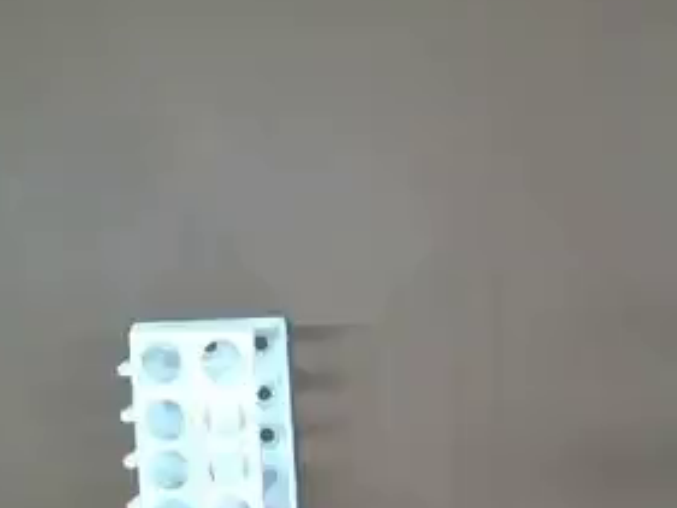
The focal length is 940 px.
Input: Would pixel (538, 331) be more than 1400 mm from the camera in this shot? Write 1 for yes and 0 for no.
Output: 0
Input: 280 mm — is pixel (625, 263) closer than that to the camera? Write 1 for yes and 0 for no.
Output: 0
Input: Can you tell how far pixel (345, 176) is from the camera in millimetres? No need to be exact.
Output: About 612 mm.
Input: Estimate depth: pixel (507, 449). Use millimetres. No need to be exact.
Output: Maybe 596 mm.
Input: How much is the distance from pixel (507, 449) to pixel (150, 148) in millimetres? No need to be exact.
Output: Just about 302 mm.
Input: Say how far pixel (608, 282) is from pixel (519, 193). Use millimetres. No need to be exact.
Output: Straight line: 81 mm.
